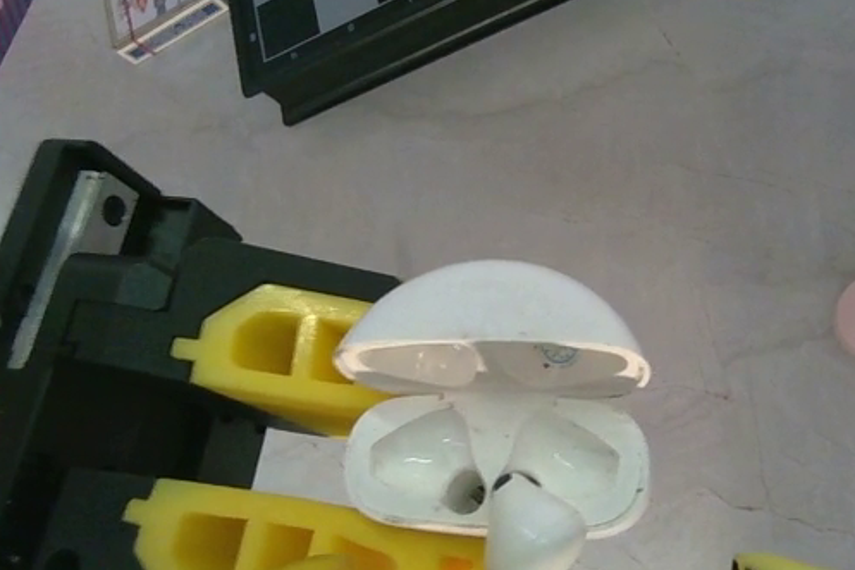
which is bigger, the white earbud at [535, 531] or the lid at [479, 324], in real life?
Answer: The lid.
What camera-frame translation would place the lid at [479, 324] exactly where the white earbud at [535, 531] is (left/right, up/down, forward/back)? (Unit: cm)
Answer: Right by 0.8 centimetres, down by 2.7 centimetres, back by 0.6 centimetres.
